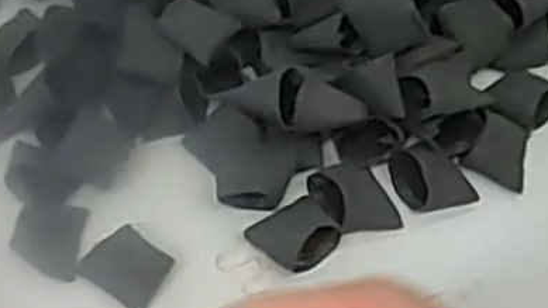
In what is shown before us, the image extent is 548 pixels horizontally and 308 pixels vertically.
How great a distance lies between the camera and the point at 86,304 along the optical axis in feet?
1.44

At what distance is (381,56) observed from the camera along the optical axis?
0.48m

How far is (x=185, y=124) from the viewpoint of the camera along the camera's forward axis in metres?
0.49

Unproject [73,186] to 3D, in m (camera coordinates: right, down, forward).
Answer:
(-0.107, 0.018, 0.466)

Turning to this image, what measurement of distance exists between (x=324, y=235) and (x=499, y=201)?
0.10 meters

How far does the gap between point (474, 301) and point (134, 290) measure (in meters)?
0.17

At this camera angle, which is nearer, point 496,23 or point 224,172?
point 224,172

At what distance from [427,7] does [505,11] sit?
0.147ft

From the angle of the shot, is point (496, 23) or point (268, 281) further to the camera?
point (496, 23)

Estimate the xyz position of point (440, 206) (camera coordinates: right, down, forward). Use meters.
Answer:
(0.086, 0.027, 0.485)

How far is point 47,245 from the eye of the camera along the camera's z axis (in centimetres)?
45.0

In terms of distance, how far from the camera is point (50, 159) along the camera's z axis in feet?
1.54

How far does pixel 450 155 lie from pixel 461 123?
0.74 inches

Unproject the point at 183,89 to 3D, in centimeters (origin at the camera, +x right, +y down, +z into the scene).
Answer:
(-4.9, -3.6, 48.4)

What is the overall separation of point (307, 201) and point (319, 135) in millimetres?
39

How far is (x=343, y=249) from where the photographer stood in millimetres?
478

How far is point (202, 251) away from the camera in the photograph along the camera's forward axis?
464 millimetres

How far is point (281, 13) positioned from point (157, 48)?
2.96 inches

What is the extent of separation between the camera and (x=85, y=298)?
441mm

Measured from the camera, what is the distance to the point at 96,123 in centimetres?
48.3
